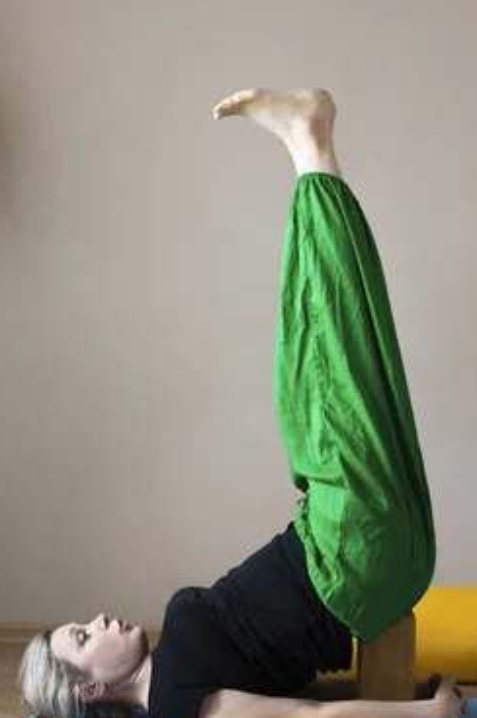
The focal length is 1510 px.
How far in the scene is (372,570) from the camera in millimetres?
3146

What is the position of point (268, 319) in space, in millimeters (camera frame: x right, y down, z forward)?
(92, -119, 4612)

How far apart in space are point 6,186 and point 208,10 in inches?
32.2

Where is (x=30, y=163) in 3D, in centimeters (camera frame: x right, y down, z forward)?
(-64, -60, 466)

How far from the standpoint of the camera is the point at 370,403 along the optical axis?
10.7 ft

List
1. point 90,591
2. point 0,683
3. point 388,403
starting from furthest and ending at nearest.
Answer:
point 90,591 → point 0,683 → point 388,403

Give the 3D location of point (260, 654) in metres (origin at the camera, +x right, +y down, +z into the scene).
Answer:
(0.05, 0.63, 3.17)

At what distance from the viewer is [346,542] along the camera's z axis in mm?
3157

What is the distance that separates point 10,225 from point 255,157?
782 mm

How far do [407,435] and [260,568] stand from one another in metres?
0.43

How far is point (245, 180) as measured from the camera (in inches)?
182

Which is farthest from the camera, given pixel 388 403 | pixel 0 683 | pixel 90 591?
pixel 90 591

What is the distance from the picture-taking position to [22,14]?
184 inches

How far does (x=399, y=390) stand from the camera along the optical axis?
329 centimetres

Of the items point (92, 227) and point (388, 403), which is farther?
point (92, 227)

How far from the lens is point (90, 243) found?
15.3ft

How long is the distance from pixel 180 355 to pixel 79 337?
12.6 inches

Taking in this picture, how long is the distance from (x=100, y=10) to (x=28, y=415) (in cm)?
126

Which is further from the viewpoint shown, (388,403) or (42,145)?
(42,145)

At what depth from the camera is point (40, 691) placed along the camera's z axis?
3.18m

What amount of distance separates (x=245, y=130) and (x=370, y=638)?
192 cm

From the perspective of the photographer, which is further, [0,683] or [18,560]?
[18,560]

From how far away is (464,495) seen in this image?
4.55m
